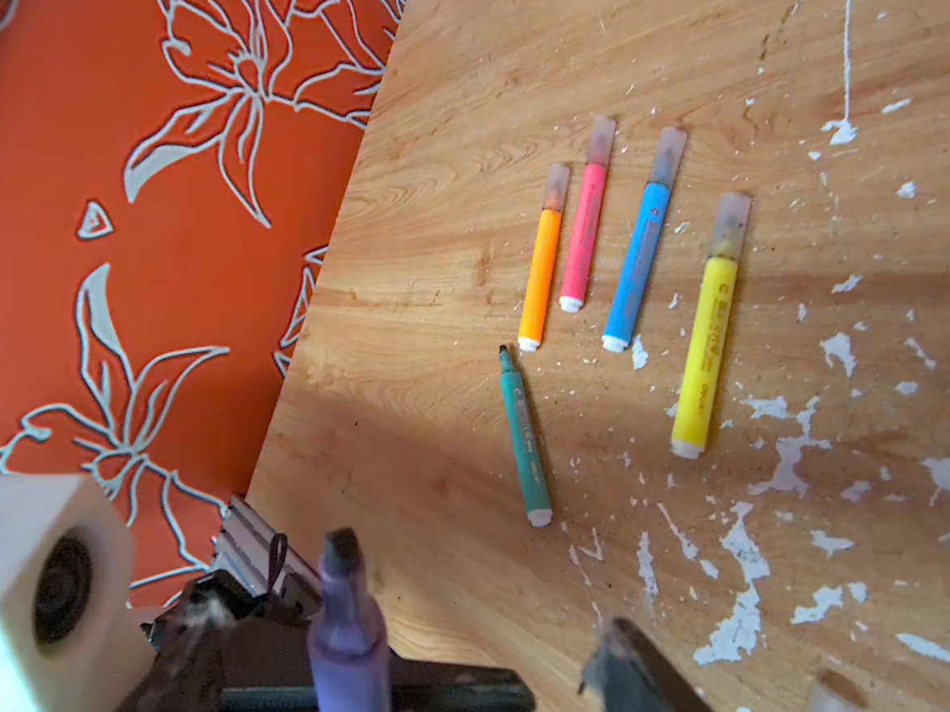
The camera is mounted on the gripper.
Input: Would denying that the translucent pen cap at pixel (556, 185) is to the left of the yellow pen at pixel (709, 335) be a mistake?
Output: yes
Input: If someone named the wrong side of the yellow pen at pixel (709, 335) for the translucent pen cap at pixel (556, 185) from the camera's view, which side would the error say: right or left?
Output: right
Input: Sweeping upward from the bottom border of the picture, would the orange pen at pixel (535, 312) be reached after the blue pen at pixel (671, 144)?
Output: no
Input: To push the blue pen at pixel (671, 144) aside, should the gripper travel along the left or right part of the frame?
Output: right
